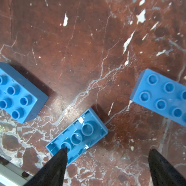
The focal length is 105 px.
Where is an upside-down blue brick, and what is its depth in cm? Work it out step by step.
Pixel: (80, 135)
Endpoints: (67, 127), (87, 149)
Size in the image = √((87 − 67)² + (149 − 127)²) = 30 px
True size ≈ 3.2 cm
Depth = focal length × true size / size in the image = 105 × 3.2 / 30 = 11.2 cm
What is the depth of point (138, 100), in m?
0.099
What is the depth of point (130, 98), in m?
0.114
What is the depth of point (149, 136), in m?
0.121
